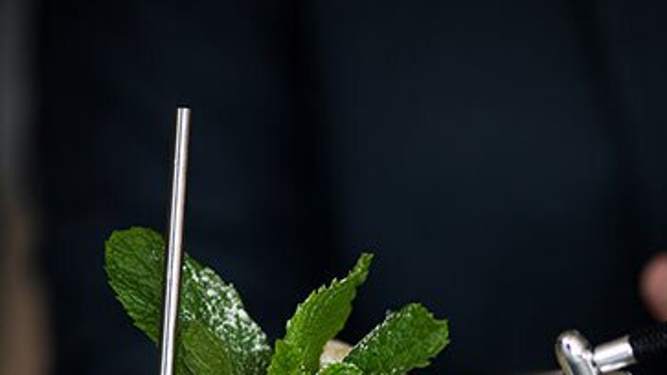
Q1. How distant is the mint sprig at pixel (245, 357) from the metal straw at pixel (171, 280)?
1: 1.0 in
2: 1.6 in
3: 4.3 in
4: 2.7 in
A1. 2

Q2. The mint sprig is how far from the camera?
1: 112.9 in
2: 24.3 in
3: 52.4 in
A2. 2

Q3. Compute the depth of the metal straw in camera coordinates.
1: 34.2 in
2: 23.0 in
3: 15.4 in
4: 10.3 in
A3. 2

Q4. how far is it the spot at pixel (217, 320) to the spot at pixel (186, 353)
A4. 0.8 in

